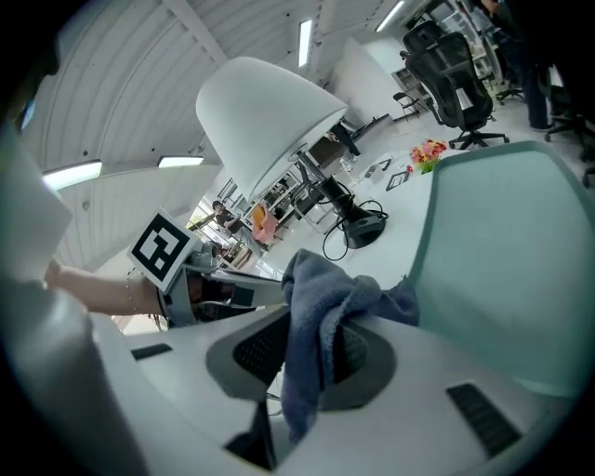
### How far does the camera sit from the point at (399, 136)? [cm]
223.5

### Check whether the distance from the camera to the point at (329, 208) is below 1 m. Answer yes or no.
No.

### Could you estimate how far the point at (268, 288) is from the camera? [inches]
6.1

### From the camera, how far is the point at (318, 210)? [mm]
2607

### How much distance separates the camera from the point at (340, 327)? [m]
0.070

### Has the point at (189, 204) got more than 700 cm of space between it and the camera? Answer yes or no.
No.

